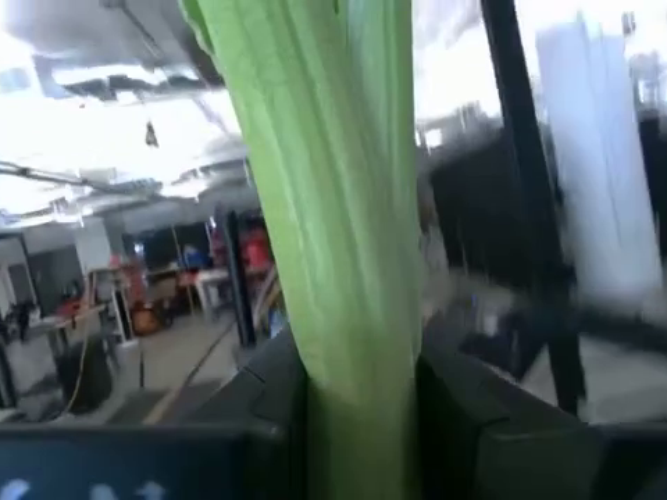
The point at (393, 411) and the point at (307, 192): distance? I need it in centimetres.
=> approx 3.8cm
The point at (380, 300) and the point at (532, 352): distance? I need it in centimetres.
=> approx 58.5cm
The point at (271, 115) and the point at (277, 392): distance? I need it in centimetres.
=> approx 4.1cm
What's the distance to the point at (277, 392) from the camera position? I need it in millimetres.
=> 66mm from the camera.
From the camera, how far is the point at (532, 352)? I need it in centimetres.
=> Estimated at 58.6cm.
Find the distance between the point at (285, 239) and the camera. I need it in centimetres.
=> Estimated at 7.1cm.
